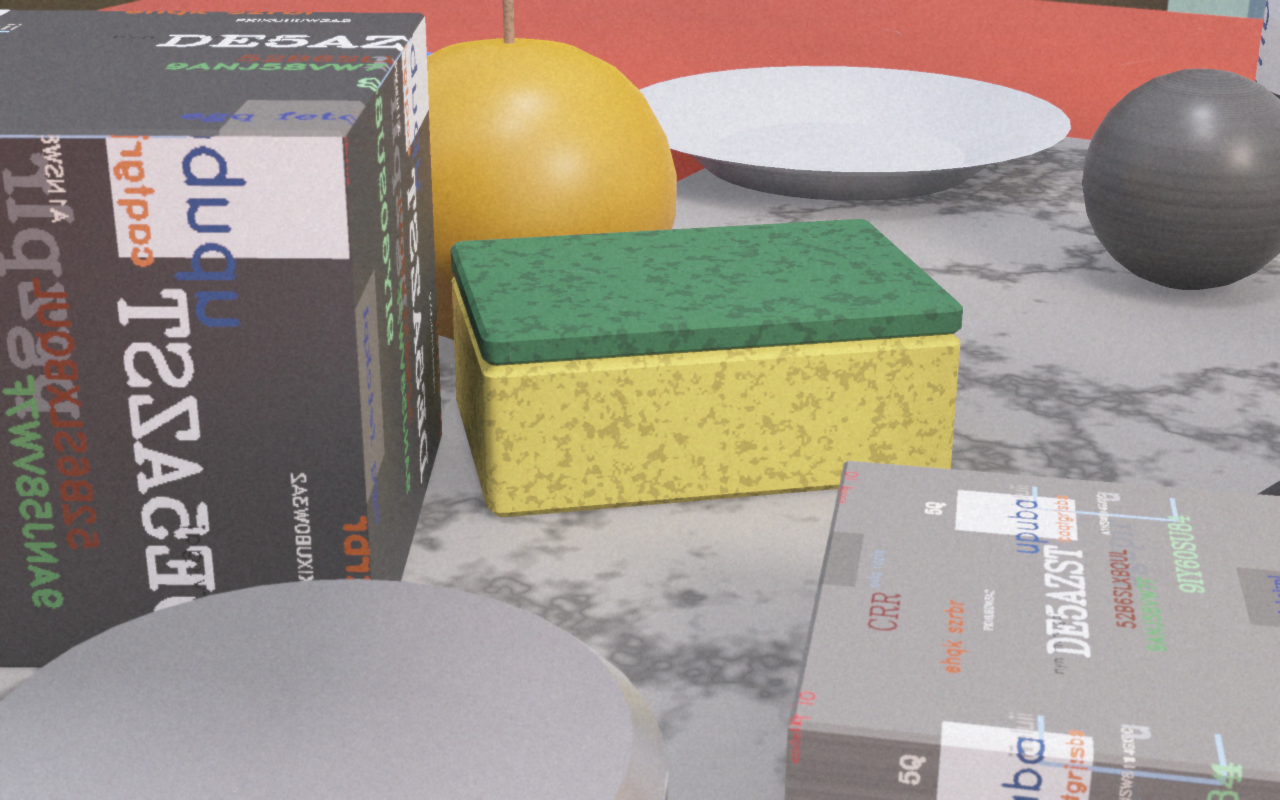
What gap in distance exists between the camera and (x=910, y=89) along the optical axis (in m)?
0.63

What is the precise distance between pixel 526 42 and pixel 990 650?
21.7 centimetres

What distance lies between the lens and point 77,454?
273 mm

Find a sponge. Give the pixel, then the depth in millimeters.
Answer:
[697,363], 334 millimeters

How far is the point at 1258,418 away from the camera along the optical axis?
0.39m

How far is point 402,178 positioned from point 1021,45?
0.52 m

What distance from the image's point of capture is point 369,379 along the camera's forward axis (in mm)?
278

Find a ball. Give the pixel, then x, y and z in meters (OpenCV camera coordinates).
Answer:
[1188,179], at (0.134, -0.054, 0.434)

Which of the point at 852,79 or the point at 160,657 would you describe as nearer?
the point at 160,657

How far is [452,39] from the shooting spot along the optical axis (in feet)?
2.55

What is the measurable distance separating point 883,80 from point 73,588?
1.376 ft

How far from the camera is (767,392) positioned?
34.0cm

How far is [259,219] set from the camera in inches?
10.19

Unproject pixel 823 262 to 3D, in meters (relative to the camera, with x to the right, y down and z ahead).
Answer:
(0.038, -0.028, 0.366)

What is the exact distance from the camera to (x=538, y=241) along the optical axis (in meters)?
0.38

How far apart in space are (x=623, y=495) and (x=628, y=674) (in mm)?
60

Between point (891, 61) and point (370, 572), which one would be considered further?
point (891, 61)

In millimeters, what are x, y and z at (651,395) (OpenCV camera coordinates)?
(2, -1, 335)

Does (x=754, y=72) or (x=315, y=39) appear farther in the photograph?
(x=754, y=72)
